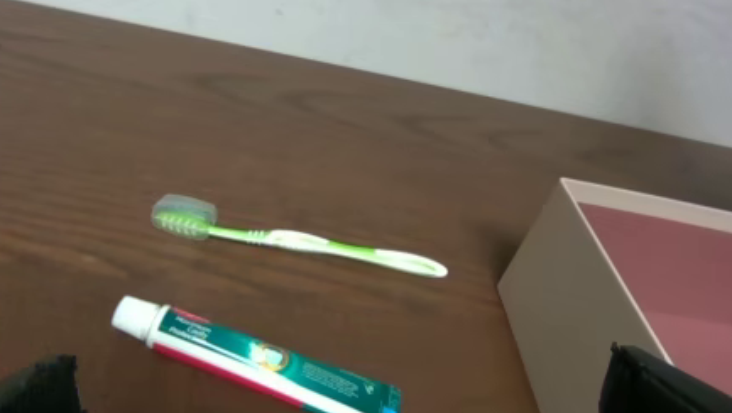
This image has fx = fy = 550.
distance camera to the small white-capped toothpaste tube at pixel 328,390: 10 in
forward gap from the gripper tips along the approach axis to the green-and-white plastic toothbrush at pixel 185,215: 9 in
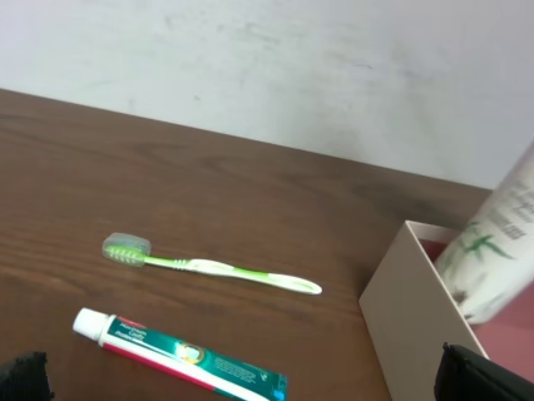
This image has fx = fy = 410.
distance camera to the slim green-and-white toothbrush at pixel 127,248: 13 in
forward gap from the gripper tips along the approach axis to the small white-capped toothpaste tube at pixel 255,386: 5 in
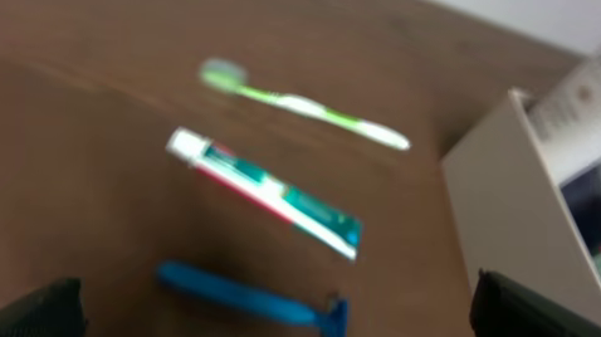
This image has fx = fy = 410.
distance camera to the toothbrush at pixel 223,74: 13 in
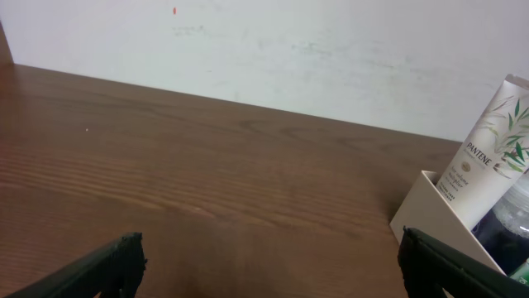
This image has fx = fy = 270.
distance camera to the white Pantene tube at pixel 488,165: 9 in
